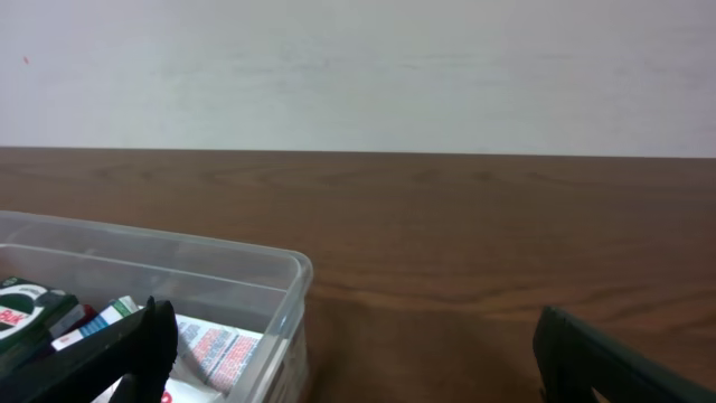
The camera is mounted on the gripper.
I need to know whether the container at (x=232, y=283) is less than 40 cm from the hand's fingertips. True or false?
True
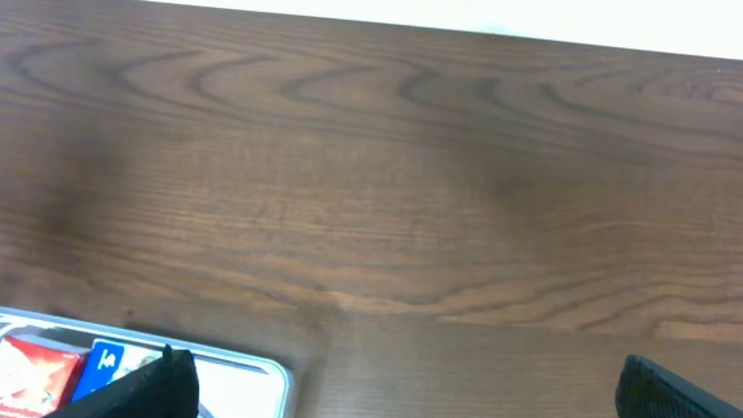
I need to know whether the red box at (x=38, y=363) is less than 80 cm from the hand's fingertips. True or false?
True
